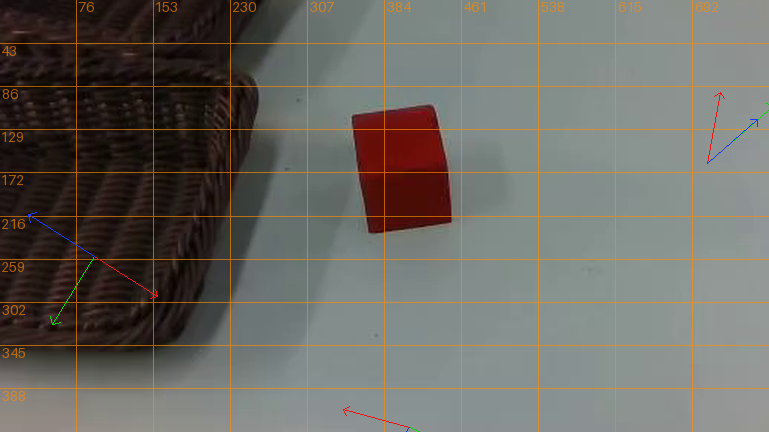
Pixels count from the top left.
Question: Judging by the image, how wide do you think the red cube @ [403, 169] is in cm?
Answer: 4.8 cm

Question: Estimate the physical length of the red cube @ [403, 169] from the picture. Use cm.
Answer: 6.7 cm

